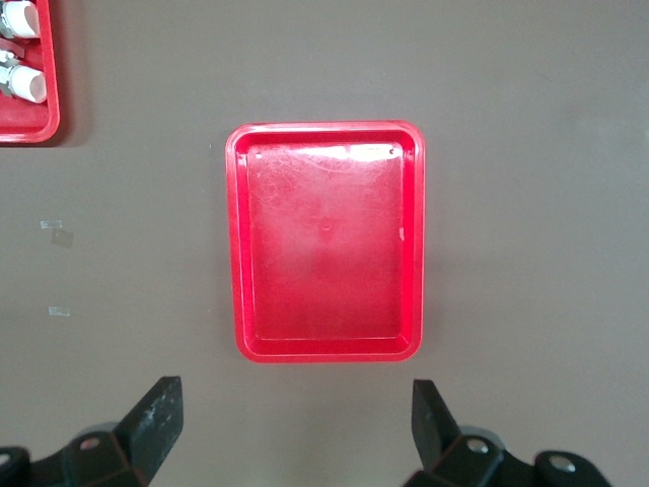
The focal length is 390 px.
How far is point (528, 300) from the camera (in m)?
0.573
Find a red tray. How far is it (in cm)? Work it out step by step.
Position in the image: (326, 197)
Edge pixels: (324, 123), (329, 361)
Apparent size = √((329 - 324)² + (361 - 123)²) = 238 px
True size ≈ 32.9 cm
Distance from the camera = focal length × true size / apparent size = 390 × 32.9 / 238 = 53.9 cm
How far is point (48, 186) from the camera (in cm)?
56.1
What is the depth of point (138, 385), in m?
0.603
